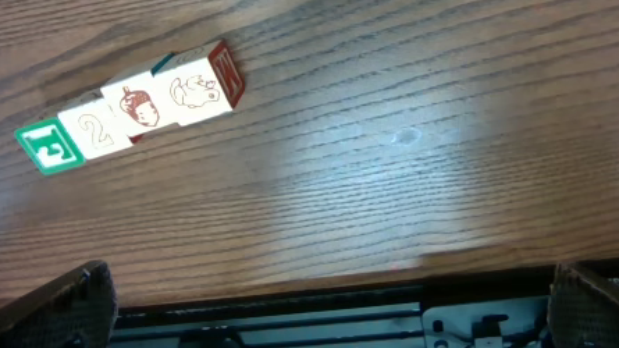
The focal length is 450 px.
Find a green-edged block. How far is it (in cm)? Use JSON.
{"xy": [47, 144], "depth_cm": 24.0}
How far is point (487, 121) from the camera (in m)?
0.249
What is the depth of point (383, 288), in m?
0.309
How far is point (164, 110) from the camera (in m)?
0.226
